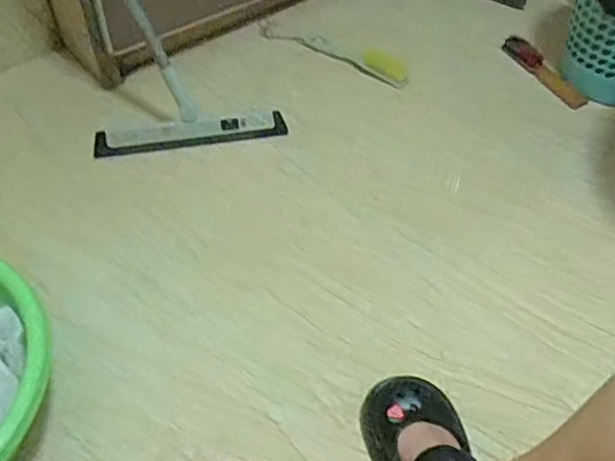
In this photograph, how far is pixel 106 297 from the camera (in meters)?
0.89

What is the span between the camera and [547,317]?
87.5 cm

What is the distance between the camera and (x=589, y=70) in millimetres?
1110

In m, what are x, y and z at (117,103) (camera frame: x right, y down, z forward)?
(-0.321, -0.215, 1.127)

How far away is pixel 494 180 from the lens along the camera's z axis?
40.82 inches

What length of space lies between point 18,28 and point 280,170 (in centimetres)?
52.4

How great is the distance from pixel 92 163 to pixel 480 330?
0.65 metres

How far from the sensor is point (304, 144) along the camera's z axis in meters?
1.08

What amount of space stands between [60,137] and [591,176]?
86.5 cm

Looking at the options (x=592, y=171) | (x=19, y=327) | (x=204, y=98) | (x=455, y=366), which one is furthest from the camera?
(x=204, y=98)

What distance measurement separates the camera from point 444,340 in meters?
0.85

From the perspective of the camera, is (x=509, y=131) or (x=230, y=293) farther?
(x=509, y=131)

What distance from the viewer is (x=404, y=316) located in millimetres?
874

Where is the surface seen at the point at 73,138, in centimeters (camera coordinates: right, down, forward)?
(-37.5, -14.8, 107.1)

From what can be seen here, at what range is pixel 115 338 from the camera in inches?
33.27

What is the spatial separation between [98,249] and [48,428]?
0.28m

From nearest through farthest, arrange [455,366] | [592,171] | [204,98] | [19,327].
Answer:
1. [19,327]
2. [455,366]
3. [592,171]
4. [204,98]

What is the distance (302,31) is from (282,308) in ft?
2.00

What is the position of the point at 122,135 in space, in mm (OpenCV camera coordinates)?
(-295, -153, 1062)

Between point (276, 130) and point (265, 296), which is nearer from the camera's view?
point (265, 296)

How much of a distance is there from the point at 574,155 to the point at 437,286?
377mm

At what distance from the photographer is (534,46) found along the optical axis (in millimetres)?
1184

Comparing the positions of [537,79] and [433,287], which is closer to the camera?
[433,287]
